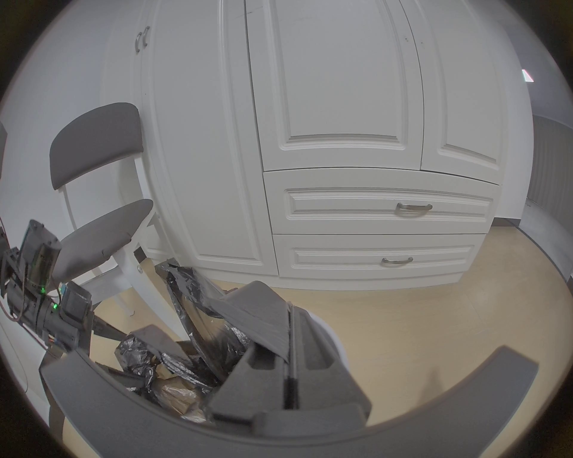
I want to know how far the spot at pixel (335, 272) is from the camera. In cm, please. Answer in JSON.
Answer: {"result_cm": 49.5}
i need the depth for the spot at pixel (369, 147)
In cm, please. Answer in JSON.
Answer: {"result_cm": 29.9}
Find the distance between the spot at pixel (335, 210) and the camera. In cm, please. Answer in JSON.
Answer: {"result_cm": 39.0}
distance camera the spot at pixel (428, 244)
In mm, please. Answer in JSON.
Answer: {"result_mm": 381}
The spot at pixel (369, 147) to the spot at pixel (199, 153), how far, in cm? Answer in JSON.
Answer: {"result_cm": 43.3}
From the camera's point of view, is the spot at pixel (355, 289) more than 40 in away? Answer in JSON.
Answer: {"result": false}
